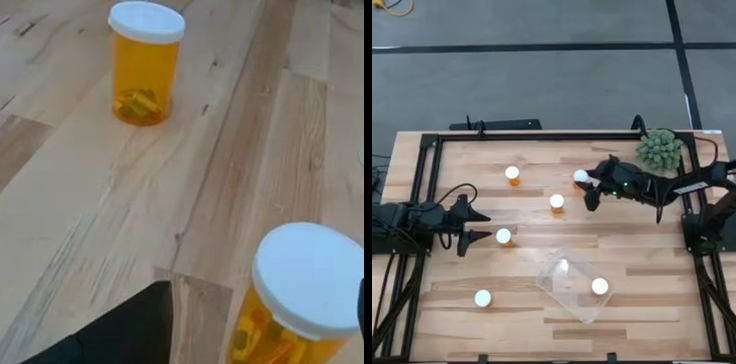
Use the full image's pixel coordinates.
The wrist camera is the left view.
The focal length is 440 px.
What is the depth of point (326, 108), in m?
0.38
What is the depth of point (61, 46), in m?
0.35
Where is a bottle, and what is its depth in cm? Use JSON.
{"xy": [294, 311], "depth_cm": 14.1}
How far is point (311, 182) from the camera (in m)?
0.30
